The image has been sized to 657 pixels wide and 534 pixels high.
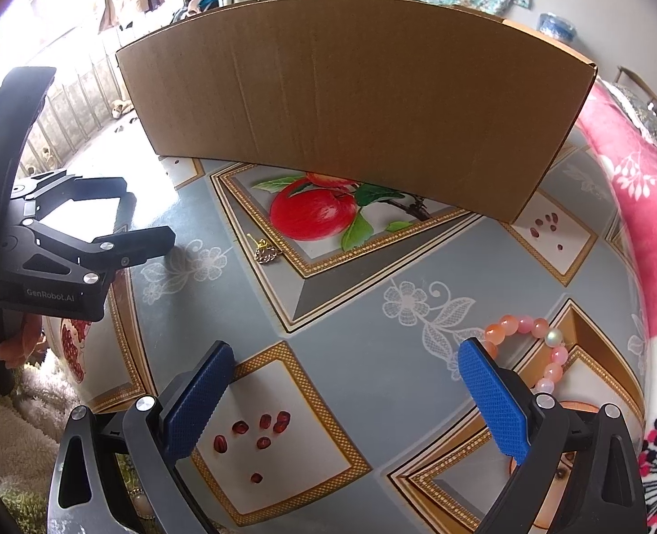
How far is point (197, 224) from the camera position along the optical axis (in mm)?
157

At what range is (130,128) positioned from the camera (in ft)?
0.845

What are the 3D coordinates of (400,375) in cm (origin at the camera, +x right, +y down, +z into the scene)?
(2.9, 4.5, 10.6)

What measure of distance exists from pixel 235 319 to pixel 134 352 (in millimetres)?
63

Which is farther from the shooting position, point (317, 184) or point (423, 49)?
point (317, 184)

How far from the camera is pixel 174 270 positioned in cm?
13.9

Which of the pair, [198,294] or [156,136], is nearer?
[198,294]

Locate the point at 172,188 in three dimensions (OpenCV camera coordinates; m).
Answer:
(-0.119, -0.059, 0.179)

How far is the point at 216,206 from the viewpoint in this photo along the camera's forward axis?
0.163 meters

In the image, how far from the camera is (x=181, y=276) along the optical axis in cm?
13.7

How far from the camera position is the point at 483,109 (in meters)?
0.094

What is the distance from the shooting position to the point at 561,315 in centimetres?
10.7

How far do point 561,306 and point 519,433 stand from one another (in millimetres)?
97

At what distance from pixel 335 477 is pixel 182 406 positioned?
6.3 cm

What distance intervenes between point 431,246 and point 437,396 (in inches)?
3.02

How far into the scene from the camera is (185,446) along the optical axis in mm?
63

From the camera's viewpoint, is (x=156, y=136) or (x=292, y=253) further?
(x=156, y=136)

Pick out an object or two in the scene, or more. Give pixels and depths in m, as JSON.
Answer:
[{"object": "desk", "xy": [354, 297], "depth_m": 0.126}]
